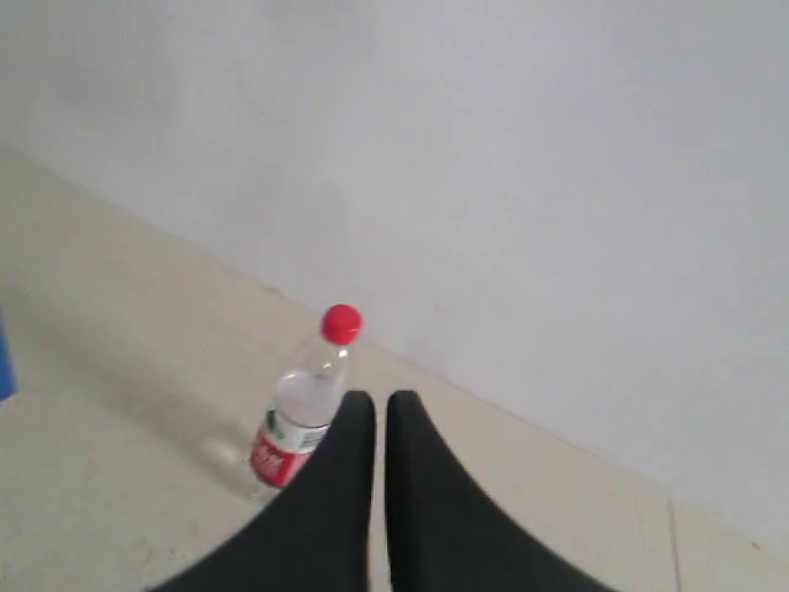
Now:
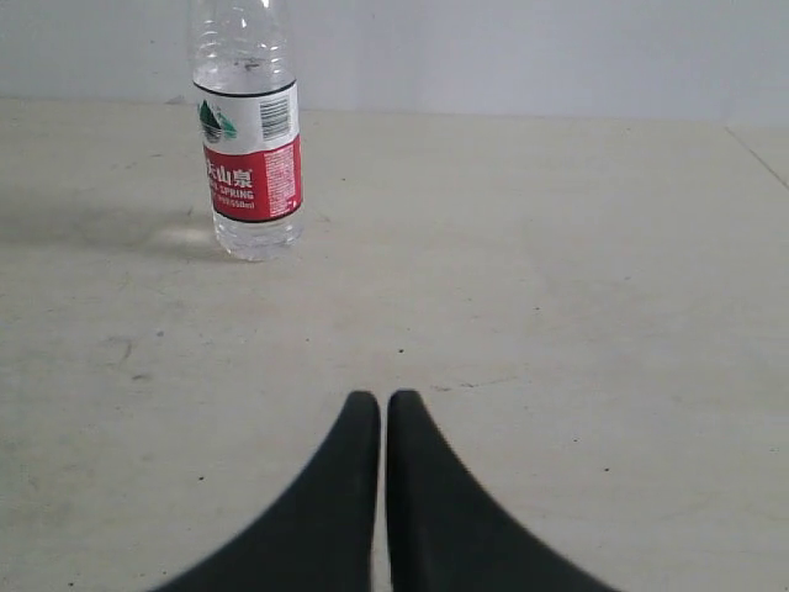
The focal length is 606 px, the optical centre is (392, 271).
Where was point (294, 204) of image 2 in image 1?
hidden
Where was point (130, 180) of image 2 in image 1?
[207, 372]
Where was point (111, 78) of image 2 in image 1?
[232, 259]
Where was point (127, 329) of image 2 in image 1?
[154, 536]
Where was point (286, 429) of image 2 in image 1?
out of view
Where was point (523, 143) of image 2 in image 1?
[503, 454]
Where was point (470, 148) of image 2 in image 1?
[461, 442]
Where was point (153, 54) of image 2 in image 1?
[269, 261]
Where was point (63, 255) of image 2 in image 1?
[137, 438]
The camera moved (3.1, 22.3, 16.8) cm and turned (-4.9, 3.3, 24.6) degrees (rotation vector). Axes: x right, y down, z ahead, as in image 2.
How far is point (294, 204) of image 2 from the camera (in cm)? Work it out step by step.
Same point in image 1: hidden, so can't triangulate
Estimated depth ~ 42.9 cm
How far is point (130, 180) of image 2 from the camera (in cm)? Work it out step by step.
Same point in image 1: (207, 372)
Lens distortion: small
With the camera's turn undone = (207, 372) rotated by (4.9, -3.3, -24.6) degrees = (221, 397)
Disparity in y = 397 - 180 = 217 px
Pixels from centre = 397 - 271 = 126 px
Depth = (focal length * move down - pixels from centre * move ahead) / disparity = (606 * 22.3 - 126 * 16.8) / 217 = (13513.8 - 2116.8) / 217 = 11397 / 217 = 52.5 cm
